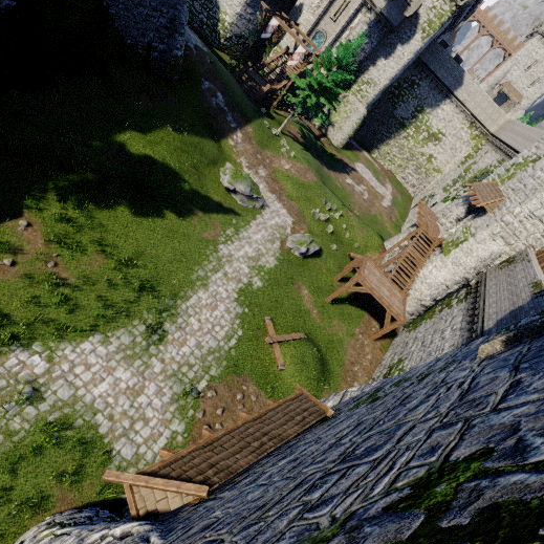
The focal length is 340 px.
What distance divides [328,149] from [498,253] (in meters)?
27.1

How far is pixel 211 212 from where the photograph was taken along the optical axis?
20.8 m

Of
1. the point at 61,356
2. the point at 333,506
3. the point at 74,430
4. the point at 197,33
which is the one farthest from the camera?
the point at 197,33

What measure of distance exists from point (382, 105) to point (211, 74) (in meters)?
32.4

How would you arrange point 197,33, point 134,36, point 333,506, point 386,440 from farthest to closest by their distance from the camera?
1. point 197,33
2. point 134,36
3. point 386,440
4. point 333,506

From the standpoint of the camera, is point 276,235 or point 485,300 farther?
point 276,235

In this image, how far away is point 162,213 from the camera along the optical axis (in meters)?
18.1

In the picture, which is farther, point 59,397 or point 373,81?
point 373,81

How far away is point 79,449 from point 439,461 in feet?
36.1

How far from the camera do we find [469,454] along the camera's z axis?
2.51 meters

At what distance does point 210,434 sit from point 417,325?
64.9 ft

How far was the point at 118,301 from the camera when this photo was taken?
13.6m

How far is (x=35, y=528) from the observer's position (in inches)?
317

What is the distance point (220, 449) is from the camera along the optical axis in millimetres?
7659

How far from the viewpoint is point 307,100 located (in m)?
30.6

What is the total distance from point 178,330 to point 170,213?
7.16 m

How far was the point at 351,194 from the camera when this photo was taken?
3959 cm

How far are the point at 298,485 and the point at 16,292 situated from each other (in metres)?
11.8

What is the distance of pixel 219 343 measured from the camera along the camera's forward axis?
15635 mm

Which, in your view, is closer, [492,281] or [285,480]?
[285,480]

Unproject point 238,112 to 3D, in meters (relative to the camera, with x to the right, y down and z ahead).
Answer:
(-3.08, -14.41, 29.64)

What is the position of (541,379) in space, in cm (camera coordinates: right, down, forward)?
(256, 102, 334)

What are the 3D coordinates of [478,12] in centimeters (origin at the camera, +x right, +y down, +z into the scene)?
(4298, -5444, 6989)
